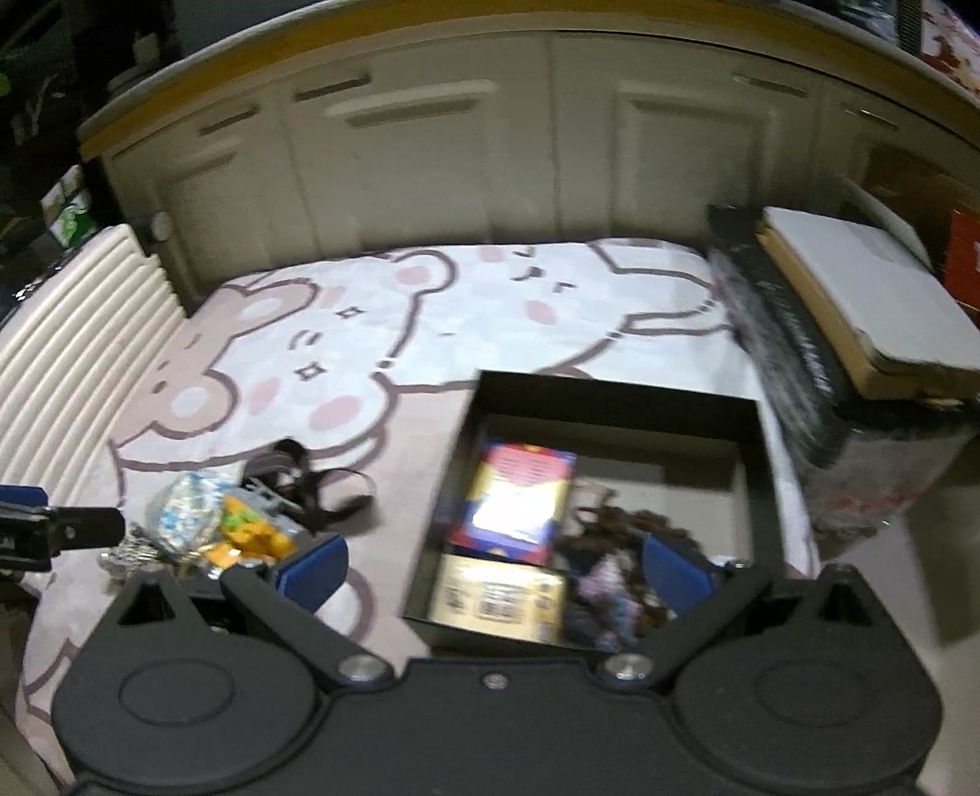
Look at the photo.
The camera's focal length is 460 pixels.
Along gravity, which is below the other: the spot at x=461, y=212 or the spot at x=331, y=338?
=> The spot at x=331, y=338 is lower.
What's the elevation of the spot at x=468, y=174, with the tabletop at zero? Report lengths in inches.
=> It's 3.8 in up.
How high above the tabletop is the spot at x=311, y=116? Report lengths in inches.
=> Its height is 8.4 in.
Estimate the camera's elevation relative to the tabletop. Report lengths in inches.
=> The camera is at 10.9 in.
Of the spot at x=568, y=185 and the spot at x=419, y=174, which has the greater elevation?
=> It's the spot at x=419, y=174.
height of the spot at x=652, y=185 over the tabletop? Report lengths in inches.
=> Its height is 3.2 in.
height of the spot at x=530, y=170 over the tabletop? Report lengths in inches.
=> It's 3.9 in up.
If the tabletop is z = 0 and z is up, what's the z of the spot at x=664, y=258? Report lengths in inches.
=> It's 0.0 in up.
